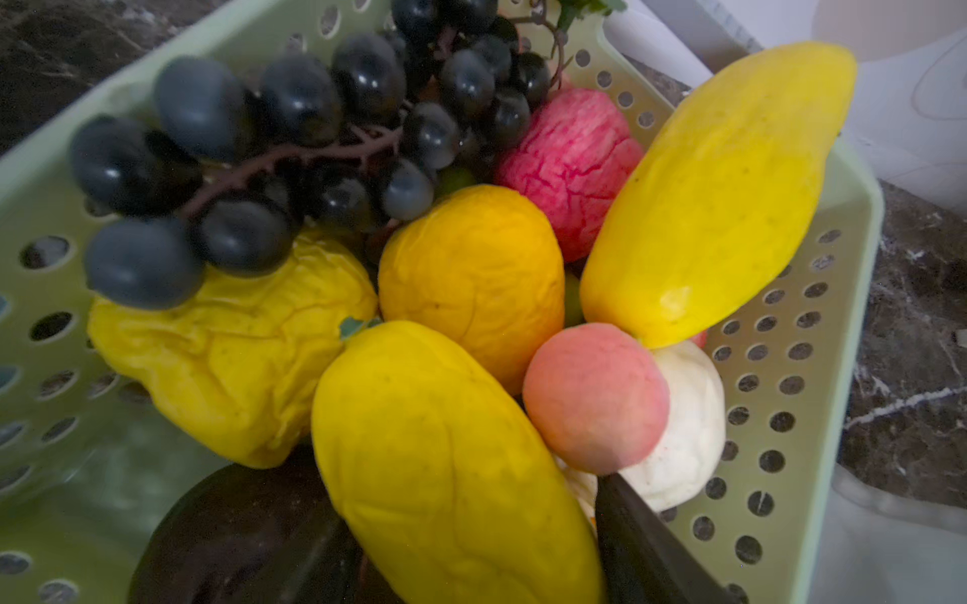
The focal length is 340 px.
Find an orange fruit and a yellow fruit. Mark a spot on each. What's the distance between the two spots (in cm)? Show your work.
Orange fruit: at (471, 277), depth ~ 9.6 cm
Yellow fruit: at (444, 444), depth ~ 6.6 cm
Difference in the image plane ~ 3.3 cm
Depth difference = 9.6 - 6.6 = 3.0 cm
Distance = sqrt(difference in the image plane**2 + depth difference**2) = sqrt(3.3**2 + 3.0**2) = 4.5 cm
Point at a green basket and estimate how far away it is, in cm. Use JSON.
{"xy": [837, 366], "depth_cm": 12.2}
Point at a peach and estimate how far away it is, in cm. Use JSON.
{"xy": [596, 398], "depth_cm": 8.2}
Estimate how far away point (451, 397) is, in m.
0.069
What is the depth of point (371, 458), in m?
0.066
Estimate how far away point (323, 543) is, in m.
0.069
